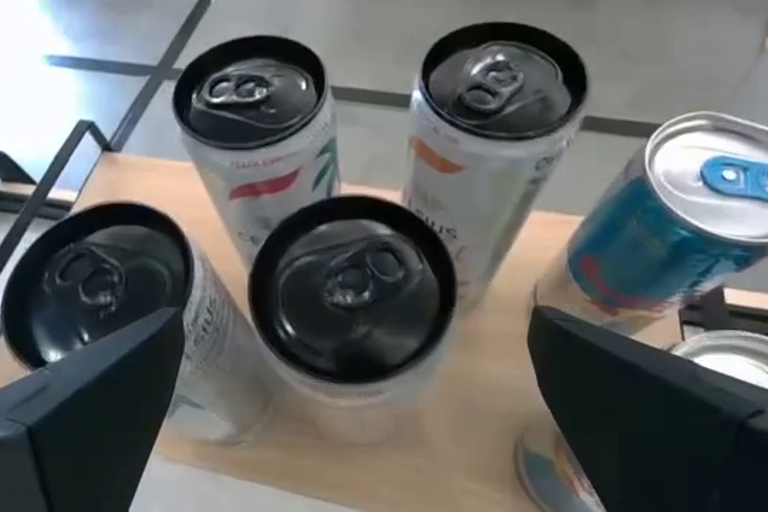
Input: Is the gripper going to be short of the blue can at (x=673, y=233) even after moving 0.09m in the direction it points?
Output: No
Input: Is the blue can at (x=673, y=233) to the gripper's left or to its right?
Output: Should be right.
